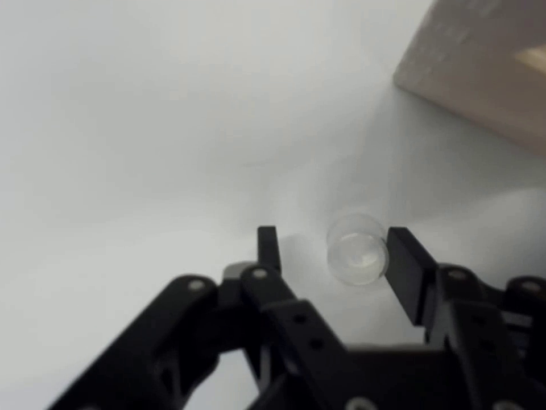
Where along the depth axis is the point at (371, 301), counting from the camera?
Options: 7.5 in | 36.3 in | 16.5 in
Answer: 7.5 in
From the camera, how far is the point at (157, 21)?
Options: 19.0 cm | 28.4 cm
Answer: 19.0 cm
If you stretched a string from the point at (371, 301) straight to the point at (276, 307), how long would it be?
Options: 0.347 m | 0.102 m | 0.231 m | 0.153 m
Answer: 0.102 m
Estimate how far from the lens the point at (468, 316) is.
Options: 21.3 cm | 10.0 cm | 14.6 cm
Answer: 10.0 cm
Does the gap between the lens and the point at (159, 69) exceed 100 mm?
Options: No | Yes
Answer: Yes
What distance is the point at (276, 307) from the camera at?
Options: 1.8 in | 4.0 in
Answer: 4.0 in
